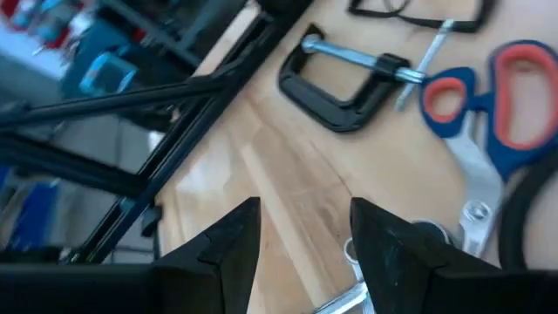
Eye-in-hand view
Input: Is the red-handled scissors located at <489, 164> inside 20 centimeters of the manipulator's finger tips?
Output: Yes.
